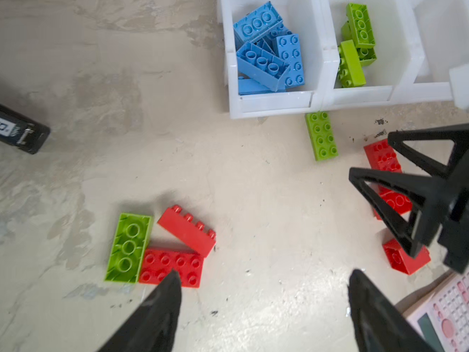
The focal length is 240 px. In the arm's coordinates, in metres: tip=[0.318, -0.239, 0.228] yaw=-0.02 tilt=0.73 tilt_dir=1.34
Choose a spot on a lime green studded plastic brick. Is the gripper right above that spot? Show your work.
Lime green studded plastic brick: pixel (132, 237)
Where the gripper would land: (230, 231)
Gap right in the picture: about -0.105 m
Gap up in the picture: about -0.001 m
Picture right, in the arm's axes = (cos(yaw), sin(yaw)) = (cos(-0.02), sin(-0.02)) = (1.000, -0.020)
Picture up, in the arm's axes = (-sin(yaw), cos(yaw)) = (0.020, 1.000)
Move = gap right * picture right + gap up * picture up = -0.105 * (1.000, -0.020) + (-0.001) * (0.020, 1.000) = (-0.105, 0.001) m
Target = tip + move = (0.318, -0.239) + (-0.105, 0.001) = (0.213, -0.238) m
Length of the move = sqrt((-0.105)^2 + 0.001^2) = 0.105 m
Lined up (within 0.02 m)? 0.105 >= 0.02, so no
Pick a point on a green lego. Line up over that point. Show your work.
Green lego: pixel (350, 74)
Where the gripper would land: (230, 231)
Gap right in the picture: about 0.159 m
Gap up in the picture: about 0.195 m
Picture right, in the arm's axes = (cos(yaw), sin(yaw)) = (cos(-0.02), sin(-0.02)) = (1.000, -0.020)
Picture up, in the arm's axes = (-sin(yaw), cos(yaw)) = (0.020, 1.000)
Move = gap right * picture right + gap up * picture up = 0.159 * (1.000, -0.020) + 0.195 * (0.020, 1.000) = (0.163, 0.192) m
Target = tip + move = (0.318, -0.239) + (0.163, 0.192) = (0.481, -0.047) m
Length of the move = sqrt(0.163^2 + 0.192^2) = 0.252 m
Lined up before moving (within 0.02 m)? 0.252 >= 0.02, so no
